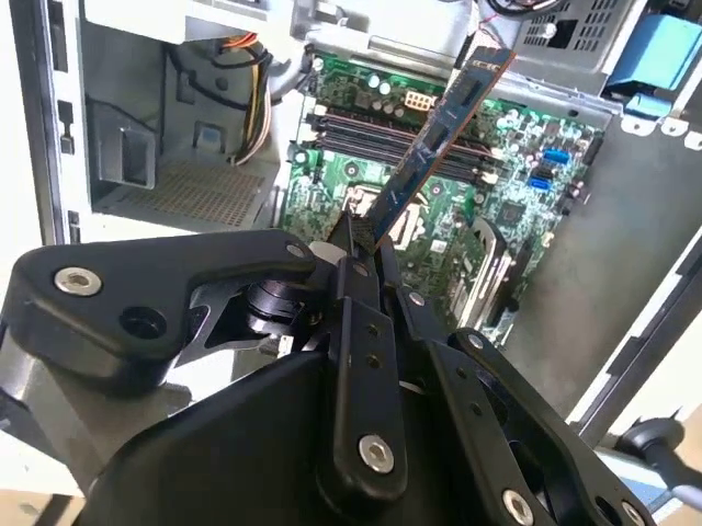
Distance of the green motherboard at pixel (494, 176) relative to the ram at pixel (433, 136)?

about 8.8 in

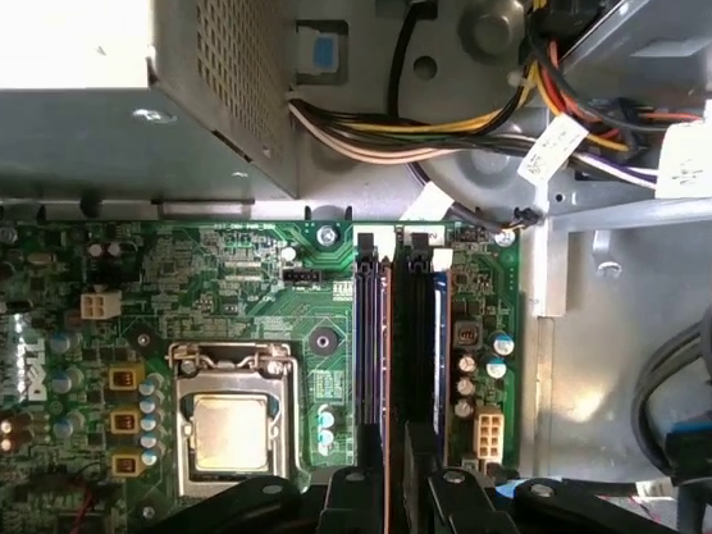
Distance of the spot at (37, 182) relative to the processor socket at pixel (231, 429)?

about 4.5 in

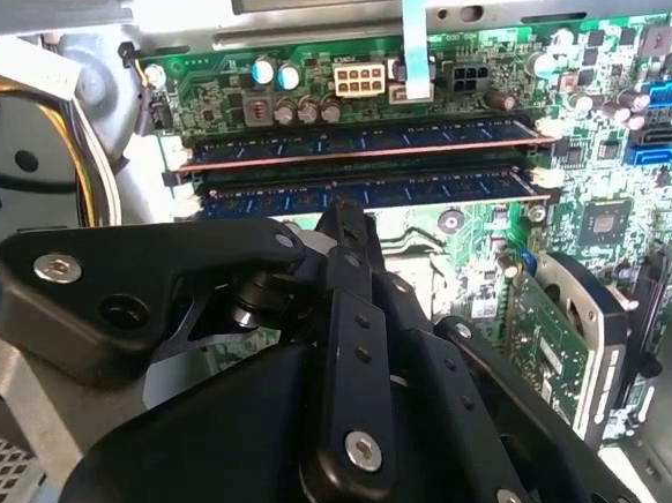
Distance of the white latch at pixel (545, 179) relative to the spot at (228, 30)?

about 5.5 in

